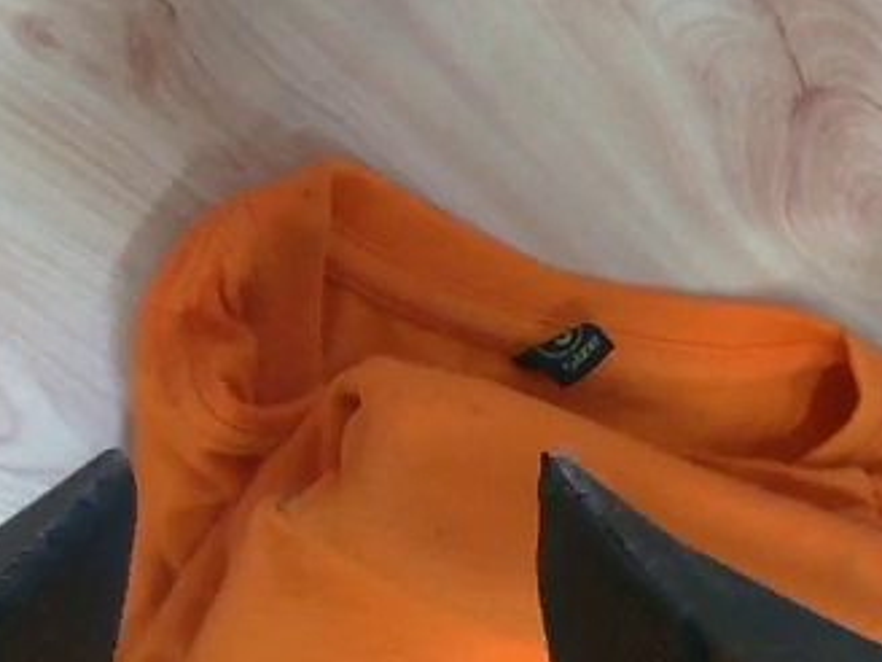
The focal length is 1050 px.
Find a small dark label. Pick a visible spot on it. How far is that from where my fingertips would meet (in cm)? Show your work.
Where the fingertips would meet: at (332, 491), depth ~ 14.9 cm
Small dark label: at (576, 351), depth ~ 24.4 cm
Ahead = object depth - fingertip depth = 24.4 - 14.9 = 9.5 cm
Right of the fingertips ~ 5.6 cm
Down from the fingertips ~ -1.9 cm
Total distance = sqrt(ahead**2 + right**2 + down**2) = sqrt(9.5**2 + 5.6**2 + (-1.9)**2) = 11.2 cm
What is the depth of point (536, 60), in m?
0.229
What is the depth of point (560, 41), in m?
0.229
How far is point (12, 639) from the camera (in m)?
0.096
